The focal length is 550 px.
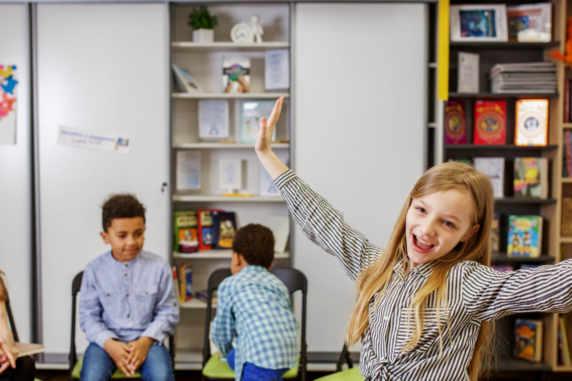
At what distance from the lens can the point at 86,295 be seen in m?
2.40

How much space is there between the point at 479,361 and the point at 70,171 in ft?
8.76

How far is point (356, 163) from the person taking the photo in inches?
130

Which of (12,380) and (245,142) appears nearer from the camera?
(12,380)

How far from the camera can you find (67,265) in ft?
10.8

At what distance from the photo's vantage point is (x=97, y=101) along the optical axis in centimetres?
328

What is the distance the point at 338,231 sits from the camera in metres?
1.30

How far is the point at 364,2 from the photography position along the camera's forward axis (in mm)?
3271

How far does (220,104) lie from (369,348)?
2533 millimetres

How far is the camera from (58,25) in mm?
3263

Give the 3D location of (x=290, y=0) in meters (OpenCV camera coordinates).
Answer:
(0.02, -1.10, 3.27)

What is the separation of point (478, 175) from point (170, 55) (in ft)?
8.08

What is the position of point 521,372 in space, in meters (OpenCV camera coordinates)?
(1.48, 1.14, 3.44)

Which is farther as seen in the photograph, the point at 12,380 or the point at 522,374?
the point at 522,374

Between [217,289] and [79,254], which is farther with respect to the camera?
[79,254]

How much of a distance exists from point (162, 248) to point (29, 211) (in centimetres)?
82

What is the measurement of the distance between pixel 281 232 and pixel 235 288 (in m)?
1.29

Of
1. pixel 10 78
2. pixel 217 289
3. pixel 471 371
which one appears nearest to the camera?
pixel 471 371

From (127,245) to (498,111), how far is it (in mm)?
2370

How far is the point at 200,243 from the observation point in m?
3.47

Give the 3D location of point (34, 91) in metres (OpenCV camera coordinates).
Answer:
(-1.49, -0.58, 3.27)

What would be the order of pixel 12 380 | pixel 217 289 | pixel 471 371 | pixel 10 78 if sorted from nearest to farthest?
pixel 471 371, pixel 12 380, pixel 217 289, pixel 10 78

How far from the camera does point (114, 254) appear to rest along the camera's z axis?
8.05 ft
